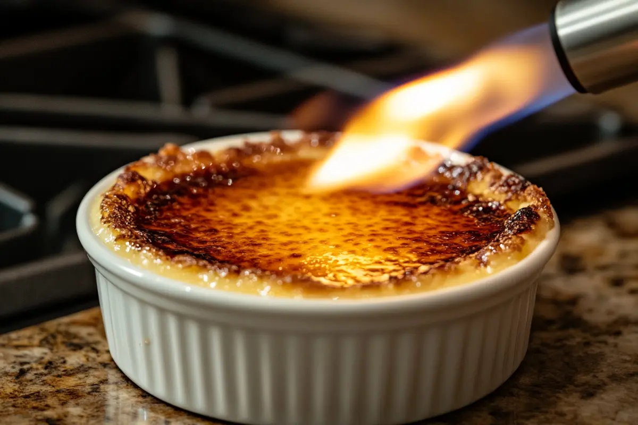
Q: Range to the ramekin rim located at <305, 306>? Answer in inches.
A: 7.5
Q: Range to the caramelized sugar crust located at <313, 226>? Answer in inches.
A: 8.9
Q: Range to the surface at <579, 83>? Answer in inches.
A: 8.7
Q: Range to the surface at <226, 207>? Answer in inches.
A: 9.3
